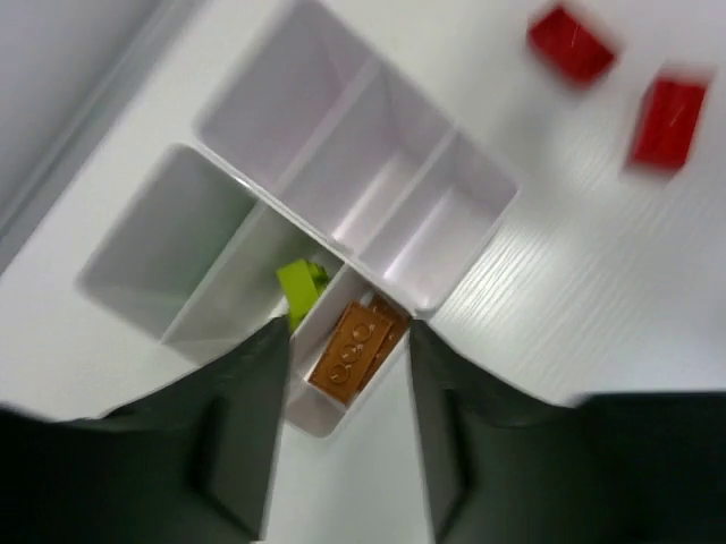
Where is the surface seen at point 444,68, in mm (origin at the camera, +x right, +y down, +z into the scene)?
(59, -158, 342)

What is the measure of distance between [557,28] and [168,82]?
1.046 ft

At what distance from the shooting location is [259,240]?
0.813 ft

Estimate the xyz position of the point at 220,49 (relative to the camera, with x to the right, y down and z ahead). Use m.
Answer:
(-0.127, -0.194, 0.382)

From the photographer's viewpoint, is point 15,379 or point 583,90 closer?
point 583,90

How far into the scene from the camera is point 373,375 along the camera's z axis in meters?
0.304

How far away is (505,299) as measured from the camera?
0.312 meters

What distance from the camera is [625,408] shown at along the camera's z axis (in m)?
0.034

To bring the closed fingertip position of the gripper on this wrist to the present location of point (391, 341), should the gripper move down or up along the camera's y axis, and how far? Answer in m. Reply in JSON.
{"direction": "down", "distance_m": 0.029}

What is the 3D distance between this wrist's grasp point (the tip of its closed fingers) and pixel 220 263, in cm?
11.0

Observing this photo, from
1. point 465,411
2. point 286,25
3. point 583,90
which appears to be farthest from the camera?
point 583,90

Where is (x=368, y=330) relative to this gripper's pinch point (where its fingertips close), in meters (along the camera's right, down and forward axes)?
(0.007, 0.021, 0.153)

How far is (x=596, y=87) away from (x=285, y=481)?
0.365 meters

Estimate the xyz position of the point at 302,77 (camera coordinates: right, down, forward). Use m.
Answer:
(-0.039, -0.116, 0.262)

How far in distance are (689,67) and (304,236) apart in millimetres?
294

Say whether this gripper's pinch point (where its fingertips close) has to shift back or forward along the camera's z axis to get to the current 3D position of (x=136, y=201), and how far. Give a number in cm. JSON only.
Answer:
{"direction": "forward", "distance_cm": 7.2}

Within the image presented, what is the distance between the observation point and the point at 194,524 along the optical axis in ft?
0.238

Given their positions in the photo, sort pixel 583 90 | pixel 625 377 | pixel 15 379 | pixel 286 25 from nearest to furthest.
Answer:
pixel 286 25 < pixel 625 377 < pixel 583 90 < pixel 15 379

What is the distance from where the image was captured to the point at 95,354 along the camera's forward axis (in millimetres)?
365

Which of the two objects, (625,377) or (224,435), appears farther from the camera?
(625,377)

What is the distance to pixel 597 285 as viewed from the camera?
0.302 metres

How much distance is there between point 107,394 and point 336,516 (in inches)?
8.19

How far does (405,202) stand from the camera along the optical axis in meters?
0.249

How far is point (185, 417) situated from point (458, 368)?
0.056 m

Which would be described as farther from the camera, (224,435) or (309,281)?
(309,281)

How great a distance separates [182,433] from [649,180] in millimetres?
338

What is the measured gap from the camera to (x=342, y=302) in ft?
0.910
